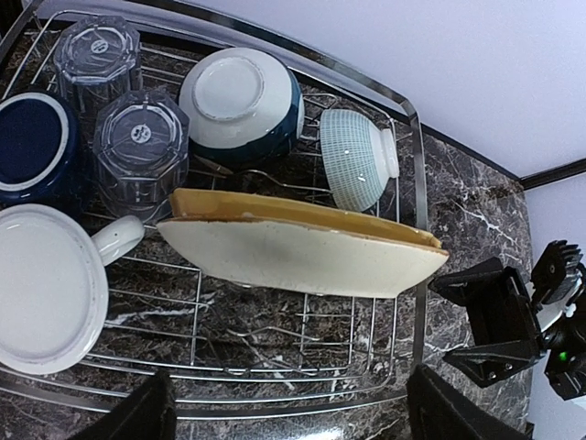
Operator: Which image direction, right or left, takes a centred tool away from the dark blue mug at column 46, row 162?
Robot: right
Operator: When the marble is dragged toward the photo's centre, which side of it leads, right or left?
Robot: right
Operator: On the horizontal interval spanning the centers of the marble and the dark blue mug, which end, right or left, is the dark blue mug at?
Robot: left
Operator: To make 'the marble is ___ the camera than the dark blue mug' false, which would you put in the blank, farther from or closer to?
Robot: closer to
